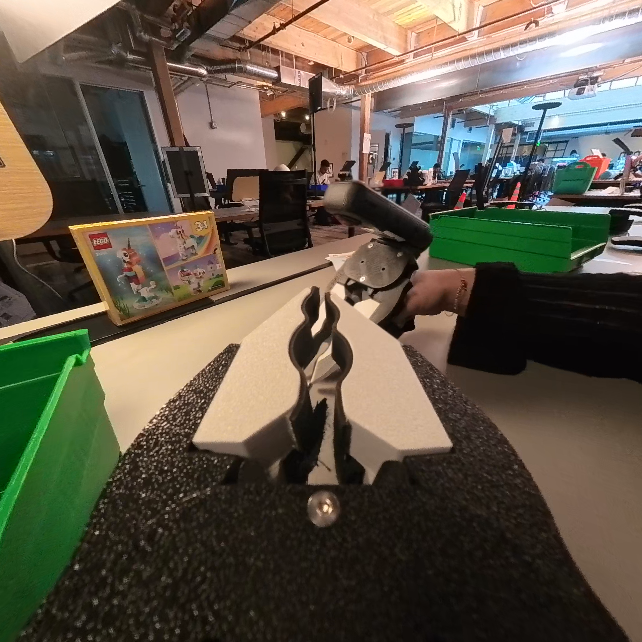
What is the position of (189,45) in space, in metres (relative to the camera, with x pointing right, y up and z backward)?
(-1.832, 3.840, -3.760)

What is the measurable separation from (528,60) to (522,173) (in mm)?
1818

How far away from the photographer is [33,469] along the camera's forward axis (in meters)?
0.104

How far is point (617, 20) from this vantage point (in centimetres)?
360.1

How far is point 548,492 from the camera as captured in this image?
0.586ft

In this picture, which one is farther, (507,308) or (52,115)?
(52,115)

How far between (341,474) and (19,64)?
6.237 metres

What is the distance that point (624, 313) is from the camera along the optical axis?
0.246 meters

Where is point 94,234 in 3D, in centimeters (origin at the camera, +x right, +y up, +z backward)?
(-29.7, 11.3, -35.3)

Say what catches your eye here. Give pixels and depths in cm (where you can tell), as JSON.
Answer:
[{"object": "green bin", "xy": [38, 410]}, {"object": "black sleeve", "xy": [542, 319], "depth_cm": 27.0}, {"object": "yellow lego box", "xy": [149, 267], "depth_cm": 41.1}]

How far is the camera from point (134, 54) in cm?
380.3

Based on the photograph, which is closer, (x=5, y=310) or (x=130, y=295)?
(x=130, y=295)

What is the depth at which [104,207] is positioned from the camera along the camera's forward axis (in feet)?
8.240

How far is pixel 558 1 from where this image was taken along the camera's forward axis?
3.738 metres

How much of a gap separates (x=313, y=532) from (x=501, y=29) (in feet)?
23.606

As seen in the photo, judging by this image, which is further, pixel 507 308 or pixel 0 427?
pixel 507 308

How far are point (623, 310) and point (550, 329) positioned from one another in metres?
0.056

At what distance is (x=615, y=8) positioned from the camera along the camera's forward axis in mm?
3531
